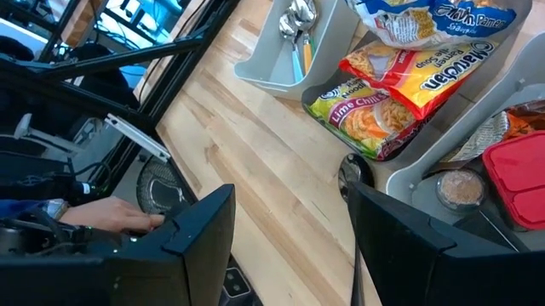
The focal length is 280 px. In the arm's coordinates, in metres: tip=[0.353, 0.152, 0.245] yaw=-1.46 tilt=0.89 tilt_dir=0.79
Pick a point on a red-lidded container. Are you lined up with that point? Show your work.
Red-lidded container: at (513, 158)
Spot straight below the gripper: (423, 220)
Offset right in the picture ≈ 0.082 m
Offset up in the picture ≈ 0.040 m
Picture right, in the arm's axes = (cos(yaw), sin(yaw)) = (cos(-1.46), sin(-1.46)) = (0.111, -0.994)
Picture up, in the arm's axes = (-sin(yaw), cos(yaw)) = (0.994, 0.111)
Move = offset right · picture right + offset up · picture up = 0.082 · (0.111, -0.994) + 0.040 · (0.994, 0.111) = (0.049, -0.077) m
Goal = tip + move = (0.353, 0.152) + (0.049, -0.077) = (0.402, 0.075) m
Length of the move = √(0.049² + (-0.077)²) = 0.091 m
Lined up (within 0.02 m)? 0.091 ≥ 0.02, so no
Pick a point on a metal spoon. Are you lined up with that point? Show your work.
Metal spoon: at (288, 28)
Spot straight below the gripper: (423, 220)
Offset right in the picture ≈ -0.150 m
Offset up in the picture ≈ 0.314 m
Picture right, in the arm's axes = (cos(yaw), sin(yaw)) = (cos(-1.46), sin(-1.46)) = (0.111, -0.994)
Picture up, in the arm's axes = (-sin(yaw), cos(yaw)) = (0.994, 0.111)
Move = offset right · picture right + offset up · picture up = -0.150 · (0.111, -0.994) + 0.314 · (0.994, 0.111) = (0.295, 0.184) m
Goal = tip + move = (0.353, 0.152) + (0.295, 0.184) = (0.648, 0.336) m
Length of the move = √(0.295² + 0.184²) = 0.348 m
Lined up (within 0.02 m)? 0.348 ≥ 0.02, so no
